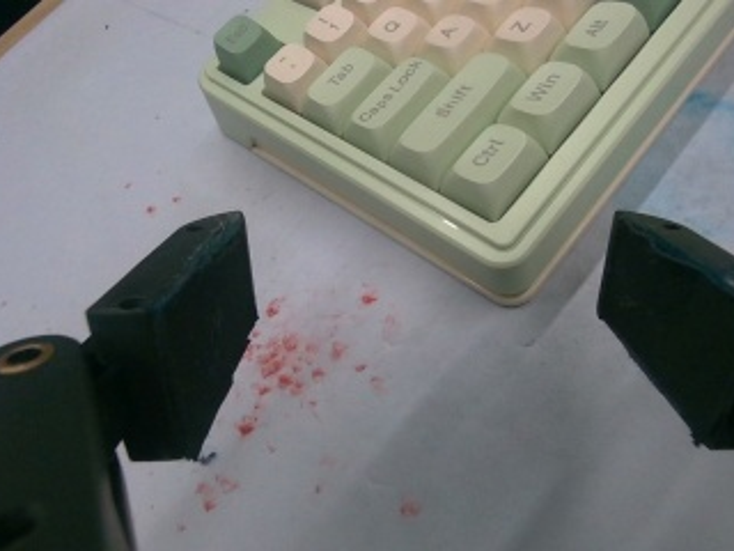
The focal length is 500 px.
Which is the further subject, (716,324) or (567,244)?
(567,244)

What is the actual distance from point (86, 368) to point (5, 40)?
1.457ft

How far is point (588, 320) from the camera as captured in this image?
4.75 inches

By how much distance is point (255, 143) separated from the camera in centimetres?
19.0

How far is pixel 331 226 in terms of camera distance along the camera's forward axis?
0.546 ft

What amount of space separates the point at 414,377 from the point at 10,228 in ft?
0.686

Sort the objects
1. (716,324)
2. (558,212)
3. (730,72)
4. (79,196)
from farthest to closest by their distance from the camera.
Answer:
1. (79,196)
2. (730,72)
3. (558,212)
4. (716,324)

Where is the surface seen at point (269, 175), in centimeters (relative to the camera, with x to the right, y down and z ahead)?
(-3.6, -3.7, 19.0)

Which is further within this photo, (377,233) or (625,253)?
(377,233)

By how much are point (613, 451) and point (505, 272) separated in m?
0.046

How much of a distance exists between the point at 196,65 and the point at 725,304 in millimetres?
247

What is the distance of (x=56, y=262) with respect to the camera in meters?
0.212

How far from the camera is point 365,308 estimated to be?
0.481ft

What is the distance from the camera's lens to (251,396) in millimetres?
147

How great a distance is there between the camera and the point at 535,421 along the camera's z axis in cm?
11.5

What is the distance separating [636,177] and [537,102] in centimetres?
3.8

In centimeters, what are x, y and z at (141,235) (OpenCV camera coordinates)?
(-8.8, -1.6, 20.0)

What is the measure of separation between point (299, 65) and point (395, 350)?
0.302 feet

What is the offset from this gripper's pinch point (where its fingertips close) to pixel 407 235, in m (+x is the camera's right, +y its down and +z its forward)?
(-0.001, -0.007, 0.037)

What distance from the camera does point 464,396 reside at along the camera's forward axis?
124mm

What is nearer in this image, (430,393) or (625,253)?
(625,253)

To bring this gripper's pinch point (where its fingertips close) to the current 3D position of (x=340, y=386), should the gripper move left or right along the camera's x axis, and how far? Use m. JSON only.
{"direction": "left", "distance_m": 0.019}

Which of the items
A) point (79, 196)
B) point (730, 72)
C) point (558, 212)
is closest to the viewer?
point (558, 212)

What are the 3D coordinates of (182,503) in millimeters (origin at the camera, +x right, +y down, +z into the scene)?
(-50, 62, 139)

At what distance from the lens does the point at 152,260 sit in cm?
8.8

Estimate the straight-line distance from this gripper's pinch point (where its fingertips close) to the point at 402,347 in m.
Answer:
0.038

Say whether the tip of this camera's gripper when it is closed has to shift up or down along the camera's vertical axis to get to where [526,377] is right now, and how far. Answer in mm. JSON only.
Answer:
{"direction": "down", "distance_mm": 30}
